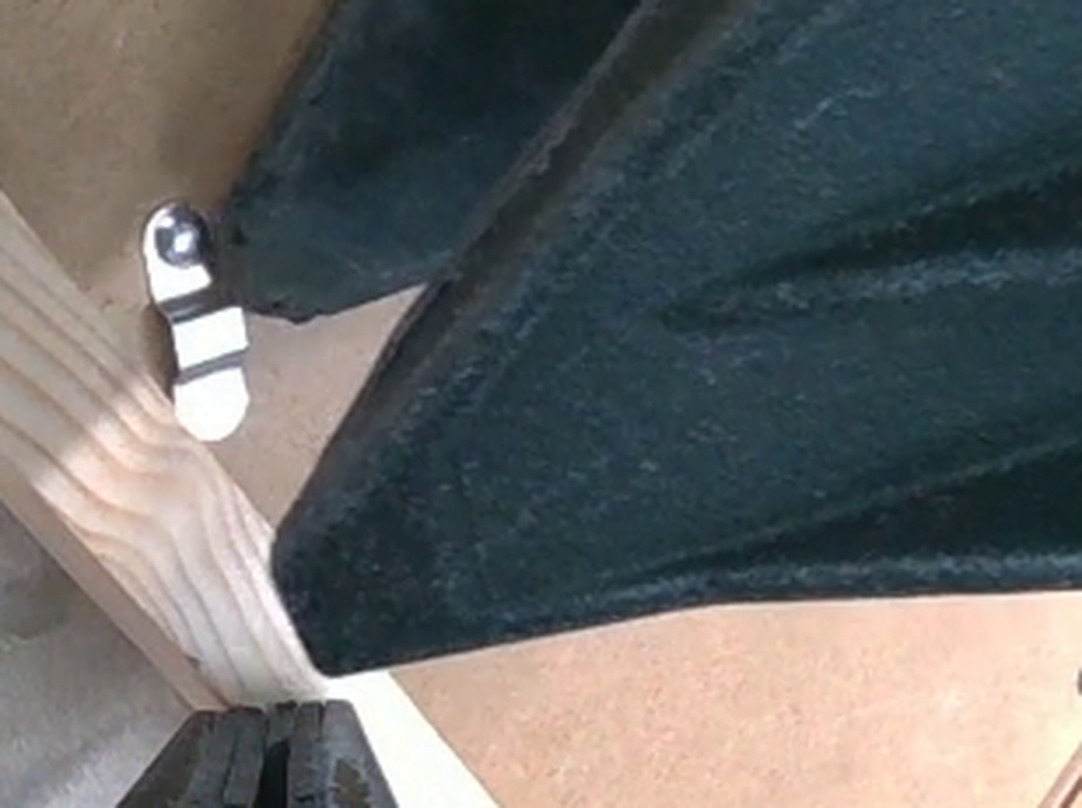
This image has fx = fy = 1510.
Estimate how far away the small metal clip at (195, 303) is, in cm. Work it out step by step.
True size ≈ 2.4 cm
Opposite edges: (171, 204), (227, 435)
Size in pixels = √((227 - 171)² + (435 - 204)²) = 238 px
Distance = focal length × true size / size in pixels = 1510 × 2.4 / 238 = 15.2 cm
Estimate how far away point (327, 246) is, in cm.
14.2
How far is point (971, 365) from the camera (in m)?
0.090
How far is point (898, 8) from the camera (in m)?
0.072
